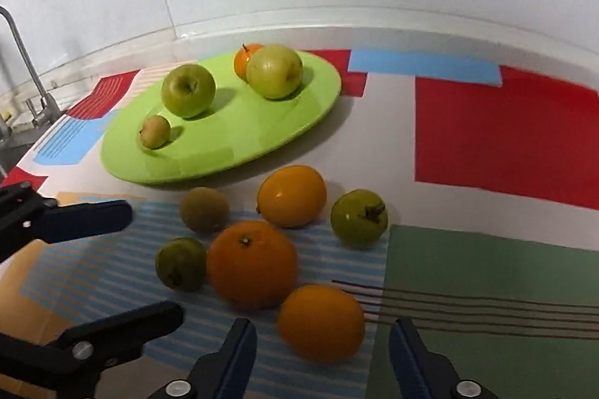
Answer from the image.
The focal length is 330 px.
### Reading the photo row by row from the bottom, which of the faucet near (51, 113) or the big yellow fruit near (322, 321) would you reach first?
the big yellow fruit

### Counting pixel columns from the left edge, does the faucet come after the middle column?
no

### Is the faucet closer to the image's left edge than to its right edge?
yes

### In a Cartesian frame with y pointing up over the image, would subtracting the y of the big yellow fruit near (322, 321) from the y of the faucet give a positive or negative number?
positive

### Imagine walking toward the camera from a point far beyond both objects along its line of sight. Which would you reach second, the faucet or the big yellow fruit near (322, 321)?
the big yellow fruit

